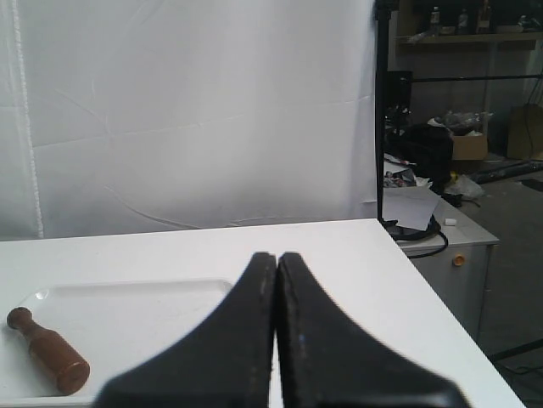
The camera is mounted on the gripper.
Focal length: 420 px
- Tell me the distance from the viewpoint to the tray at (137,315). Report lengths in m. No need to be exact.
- 0.50 m
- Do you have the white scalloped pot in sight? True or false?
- false
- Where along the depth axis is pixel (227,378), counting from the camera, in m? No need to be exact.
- 0.06 m
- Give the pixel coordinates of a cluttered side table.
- (441,230)
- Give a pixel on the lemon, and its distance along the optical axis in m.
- This image doesn't seem to have a lemon in it.
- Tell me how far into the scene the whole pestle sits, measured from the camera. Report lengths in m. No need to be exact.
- 0.41 m
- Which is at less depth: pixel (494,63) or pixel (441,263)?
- pixel (441,263)
